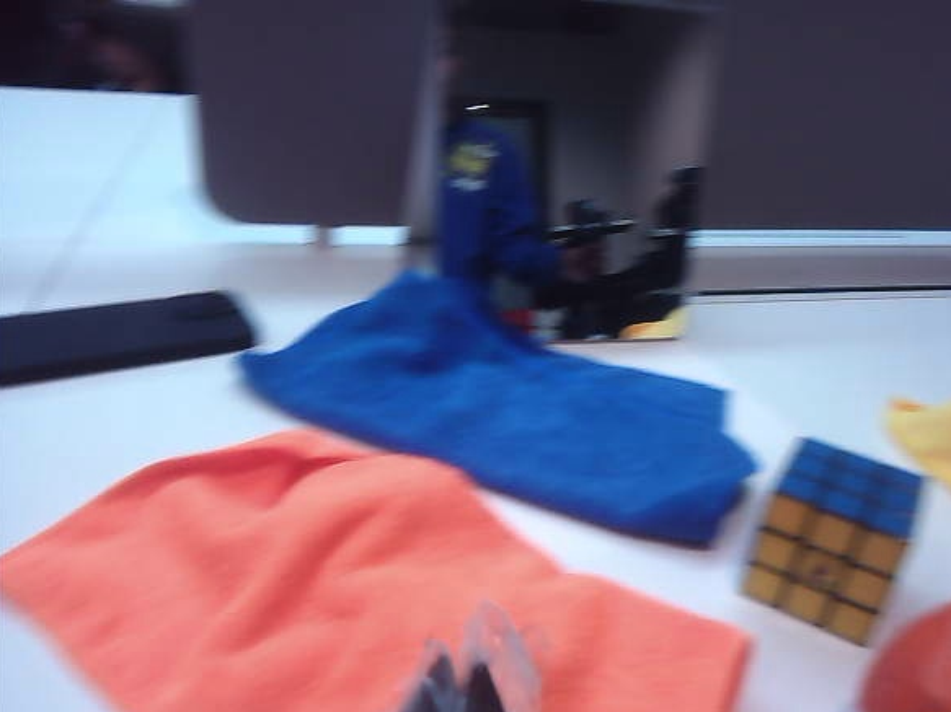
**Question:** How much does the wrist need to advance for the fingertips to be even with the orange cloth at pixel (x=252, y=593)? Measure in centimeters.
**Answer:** 14.8 cm along the approach axis.

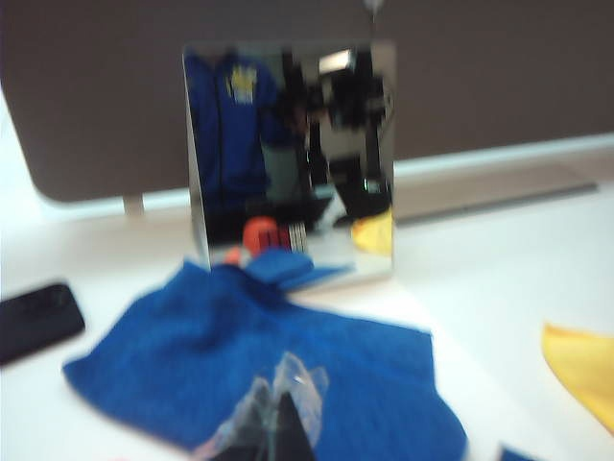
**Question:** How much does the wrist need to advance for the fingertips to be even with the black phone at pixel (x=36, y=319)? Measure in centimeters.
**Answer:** 24.1 cm along the approach axis.

